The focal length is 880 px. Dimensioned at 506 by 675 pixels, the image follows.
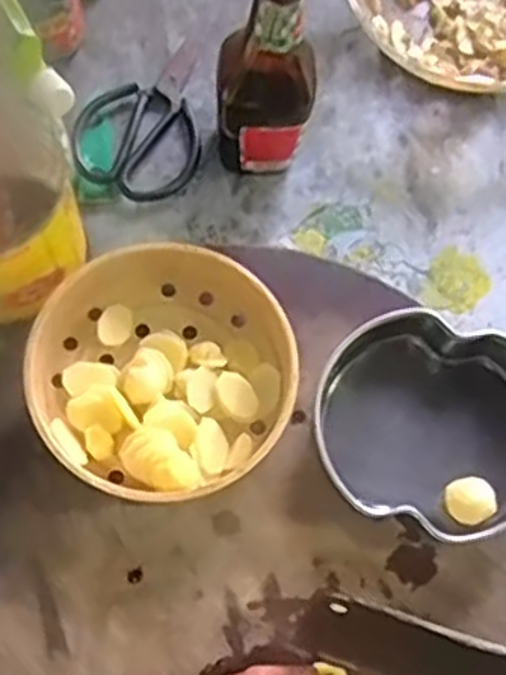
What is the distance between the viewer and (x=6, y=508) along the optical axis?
0.52 m

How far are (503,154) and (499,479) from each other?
11.34 inches

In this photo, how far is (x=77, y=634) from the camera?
0.50 metres

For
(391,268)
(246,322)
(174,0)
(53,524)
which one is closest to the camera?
(53,524)

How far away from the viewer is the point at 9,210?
0.49 m

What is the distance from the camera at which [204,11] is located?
74.7cm

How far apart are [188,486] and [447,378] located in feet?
0.65

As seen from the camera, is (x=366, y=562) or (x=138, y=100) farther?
(x=138, y=100)

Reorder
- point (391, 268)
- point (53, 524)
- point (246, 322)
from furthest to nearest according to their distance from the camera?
1. point (391, 268)
2. point (246, 322)
3. point (53, 524)

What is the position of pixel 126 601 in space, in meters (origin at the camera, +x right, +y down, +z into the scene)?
(-0.075, 0.156, 0.506)

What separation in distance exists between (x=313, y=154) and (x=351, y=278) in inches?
5.61

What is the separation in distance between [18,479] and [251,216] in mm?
269

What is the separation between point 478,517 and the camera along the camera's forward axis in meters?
0.52

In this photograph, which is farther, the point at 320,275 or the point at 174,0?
the point at 174,0

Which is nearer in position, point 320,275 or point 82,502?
point 82,502

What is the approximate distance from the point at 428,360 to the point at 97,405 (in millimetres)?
222

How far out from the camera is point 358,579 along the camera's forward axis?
52.2 centimetres

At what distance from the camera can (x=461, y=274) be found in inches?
26.20

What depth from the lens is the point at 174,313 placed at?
0.57m

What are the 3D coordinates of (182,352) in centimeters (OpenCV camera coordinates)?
(-4.5, 1.0, 55.3)

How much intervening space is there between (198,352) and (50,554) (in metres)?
0.15

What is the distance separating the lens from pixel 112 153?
2.234 feet

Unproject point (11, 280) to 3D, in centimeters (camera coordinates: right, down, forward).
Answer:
(-14.8, -3.5, 53.0)
